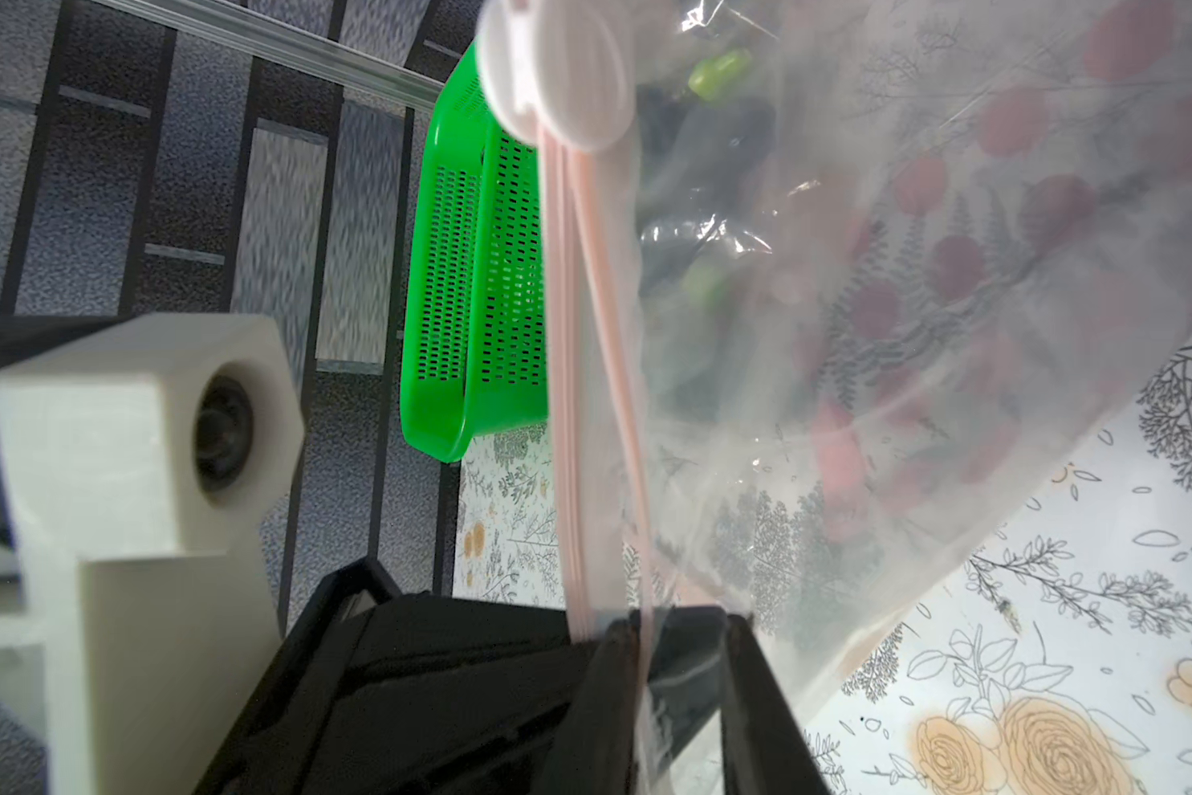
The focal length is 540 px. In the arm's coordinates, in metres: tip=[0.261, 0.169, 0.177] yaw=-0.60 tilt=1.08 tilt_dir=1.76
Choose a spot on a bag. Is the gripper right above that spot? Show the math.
Bag: at (912, 183)
Where the gripper would land: (1049, 558)
Gap right in the image ≈ -0.023 m
Gap up in the image ≈ 0.135 m
Image right, in the arm's axes = (cos(yaw), sin(yaw)) = (cos(-0.60), sin(-0.60)) = (0.825, -0.565)
Image up, in the arm's axes = (-sin(yaw), cos(yaw)) = (0.565, 0.825)
Move = gap right × image right + gap up × image up = -0.023 × (0.825, -0.565) + 0.135 × (0.565, 0.825) = (0.057, 0.124) m
New position = tip + move = (0.261, 0.169) + (0.057, 0.124) = (0.318, 0.293) m
Length of the move = √(0.057² + 0.124²) = 0.136 m
Lined up (within 0.02 m)? 0.136 ≥ 0.02, so no
